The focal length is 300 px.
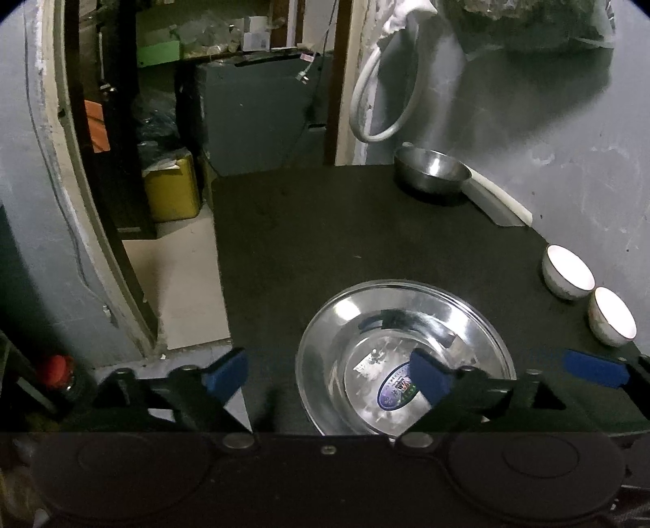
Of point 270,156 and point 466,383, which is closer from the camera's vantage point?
point 466,383

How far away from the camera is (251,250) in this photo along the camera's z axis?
0.314 meters

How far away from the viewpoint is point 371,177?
1.539 feet

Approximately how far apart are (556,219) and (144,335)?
3.880ft

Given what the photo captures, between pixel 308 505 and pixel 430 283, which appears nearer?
pixel 308 505

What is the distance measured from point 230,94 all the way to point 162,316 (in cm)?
88.8

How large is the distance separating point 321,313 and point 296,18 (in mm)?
1808

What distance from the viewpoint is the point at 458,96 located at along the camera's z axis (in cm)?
50.9

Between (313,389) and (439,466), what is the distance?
14.4 cm

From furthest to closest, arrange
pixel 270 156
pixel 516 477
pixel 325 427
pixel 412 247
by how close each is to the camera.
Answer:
1. pixel 270 156
2. pixel 412 247
3. pixel 325 427
4. pixel 516 477

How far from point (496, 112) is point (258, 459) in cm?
60.7

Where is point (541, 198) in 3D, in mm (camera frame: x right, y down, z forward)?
(351, -132, 404)

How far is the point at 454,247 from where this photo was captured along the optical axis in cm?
35.8

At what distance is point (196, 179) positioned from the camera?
1484 millimetres

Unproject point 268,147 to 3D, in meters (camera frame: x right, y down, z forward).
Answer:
(-0.220, -0.468, 1.003)

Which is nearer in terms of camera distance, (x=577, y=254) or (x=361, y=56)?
(x=577, y=254)

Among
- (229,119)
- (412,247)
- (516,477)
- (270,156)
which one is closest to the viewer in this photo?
(516,477)

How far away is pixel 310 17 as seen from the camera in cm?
114.4

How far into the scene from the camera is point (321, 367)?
20.0 cm

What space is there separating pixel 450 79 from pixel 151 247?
150.9 cm

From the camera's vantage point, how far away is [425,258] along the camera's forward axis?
0.334 metres

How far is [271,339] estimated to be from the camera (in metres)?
0.239

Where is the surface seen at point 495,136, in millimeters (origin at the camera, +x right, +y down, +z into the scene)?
(306, -261, 458)
